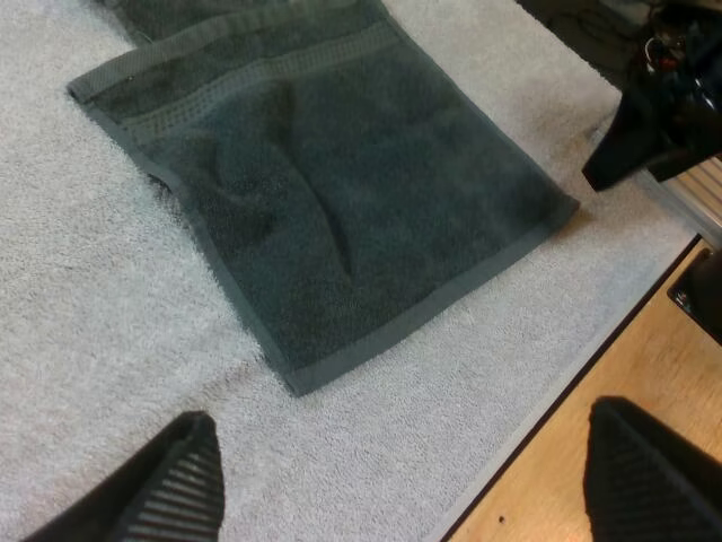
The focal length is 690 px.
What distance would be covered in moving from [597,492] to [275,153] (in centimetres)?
40.5

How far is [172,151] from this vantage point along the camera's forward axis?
44.8 centimetres

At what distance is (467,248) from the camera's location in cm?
48.8

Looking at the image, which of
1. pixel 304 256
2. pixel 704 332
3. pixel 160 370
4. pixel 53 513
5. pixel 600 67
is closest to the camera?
pixel 53 513

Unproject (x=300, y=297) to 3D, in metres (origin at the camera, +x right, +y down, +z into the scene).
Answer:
(-0.046, 0.008, 0.422)

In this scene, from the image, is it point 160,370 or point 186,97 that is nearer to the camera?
point 160,370

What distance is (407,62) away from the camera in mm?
572

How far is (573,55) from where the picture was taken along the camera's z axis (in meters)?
0.657

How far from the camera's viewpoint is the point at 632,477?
0.087 metres

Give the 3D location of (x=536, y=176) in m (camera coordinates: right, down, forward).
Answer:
(0.128, -0.086, 0.551)

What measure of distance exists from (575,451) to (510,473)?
0.051 meters

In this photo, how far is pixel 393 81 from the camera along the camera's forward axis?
55.3 centimetres

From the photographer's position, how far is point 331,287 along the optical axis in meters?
0.433

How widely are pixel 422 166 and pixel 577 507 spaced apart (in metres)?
0.258

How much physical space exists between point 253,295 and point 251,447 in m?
0.093

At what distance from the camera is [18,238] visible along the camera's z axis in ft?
1.265

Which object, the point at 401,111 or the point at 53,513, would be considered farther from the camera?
the point at 401,111

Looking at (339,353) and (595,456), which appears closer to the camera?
(595,456)

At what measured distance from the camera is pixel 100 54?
471mm

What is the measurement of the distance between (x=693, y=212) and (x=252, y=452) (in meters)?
0.420

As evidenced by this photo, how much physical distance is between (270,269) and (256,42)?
0.201m

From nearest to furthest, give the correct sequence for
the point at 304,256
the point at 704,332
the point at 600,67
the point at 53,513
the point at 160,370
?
the point at 53,513 < the point at 160,370 < the point at 304,256 < the point at 704,332 < the point at 600,67

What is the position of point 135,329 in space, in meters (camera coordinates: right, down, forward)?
(-0.132, 0.025, 0.380)
